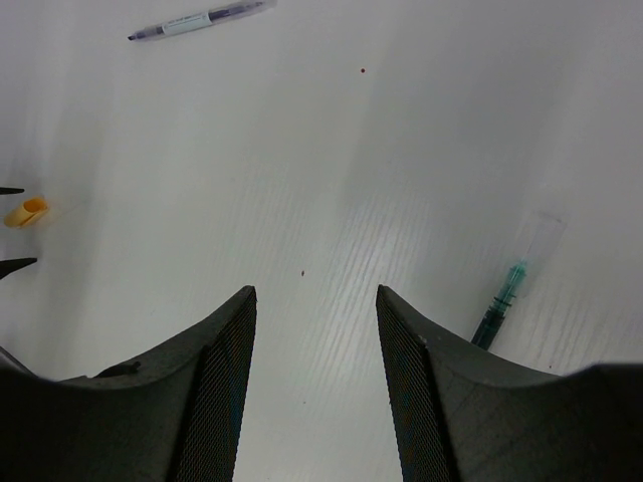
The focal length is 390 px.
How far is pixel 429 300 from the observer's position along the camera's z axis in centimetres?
22.8

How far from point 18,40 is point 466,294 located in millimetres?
513

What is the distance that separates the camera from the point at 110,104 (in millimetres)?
351

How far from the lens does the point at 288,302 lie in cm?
26.8

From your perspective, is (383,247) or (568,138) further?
(383,247)

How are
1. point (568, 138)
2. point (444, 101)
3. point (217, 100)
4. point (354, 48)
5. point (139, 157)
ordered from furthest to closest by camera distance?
point (139, 157) → point (217, 100) → point (354, 48) → point (444, 101) → point (568, 138)

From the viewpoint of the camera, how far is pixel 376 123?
0.244 m

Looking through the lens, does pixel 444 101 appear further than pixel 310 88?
No

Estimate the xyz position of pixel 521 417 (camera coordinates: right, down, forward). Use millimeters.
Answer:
(25, 22, 48)

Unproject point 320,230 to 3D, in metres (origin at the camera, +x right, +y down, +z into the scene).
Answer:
(0.001, -0.008, 0.259)

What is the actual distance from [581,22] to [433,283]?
15.5 centimetres

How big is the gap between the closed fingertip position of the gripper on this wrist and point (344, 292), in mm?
104

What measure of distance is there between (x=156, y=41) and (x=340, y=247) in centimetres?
24.1

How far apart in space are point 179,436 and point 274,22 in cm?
28.3

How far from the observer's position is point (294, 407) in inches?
10.43

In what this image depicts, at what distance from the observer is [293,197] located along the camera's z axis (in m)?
0.268

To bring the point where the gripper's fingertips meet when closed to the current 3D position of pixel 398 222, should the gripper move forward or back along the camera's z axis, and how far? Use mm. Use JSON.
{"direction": "forward", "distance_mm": 88}

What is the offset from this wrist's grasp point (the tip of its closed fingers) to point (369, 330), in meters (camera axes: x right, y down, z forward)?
(0.033, 0.034, 0.095)

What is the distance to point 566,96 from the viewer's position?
0.201 m

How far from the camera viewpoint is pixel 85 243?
36.2cm

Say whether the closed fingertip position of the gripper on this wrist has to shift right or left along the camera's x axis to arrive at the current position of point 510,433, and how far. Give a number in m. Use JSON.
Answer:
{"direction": "right", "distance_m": 0.027}

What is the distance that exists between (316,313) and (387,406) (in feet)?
0.233

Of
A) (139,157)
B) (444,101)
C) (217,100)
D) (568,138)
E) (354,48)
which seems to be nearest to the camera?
(568,138)

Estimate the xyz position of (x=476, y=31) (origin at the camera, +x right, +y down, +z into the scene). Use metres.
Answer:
(0.089, -0.119, 0.220)

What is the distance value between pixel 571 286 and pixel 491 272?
0.038 metres

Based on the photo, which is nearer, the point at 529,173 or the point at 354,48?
the point at 529,173

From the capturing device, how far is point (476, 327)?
0.711 feet
